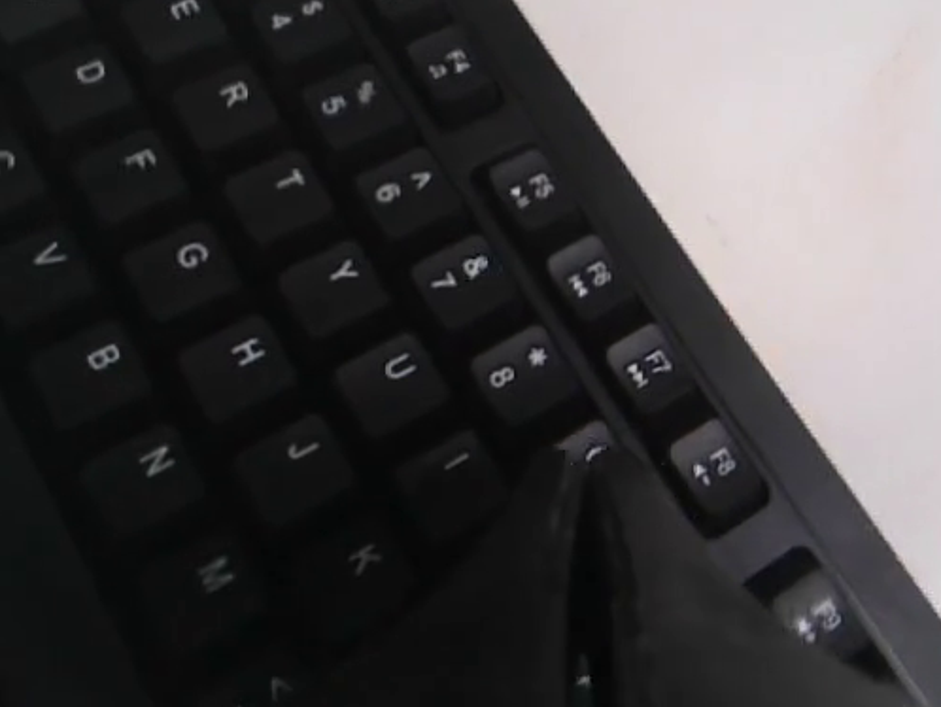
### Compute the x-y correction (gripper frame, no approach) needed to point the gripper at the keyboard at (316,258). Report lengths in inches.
Move the gripper 1.7 inches left and 1.1 inches up.

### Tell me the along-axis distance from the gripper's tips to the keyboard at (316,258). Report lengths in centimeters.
4.7 centimeters more.

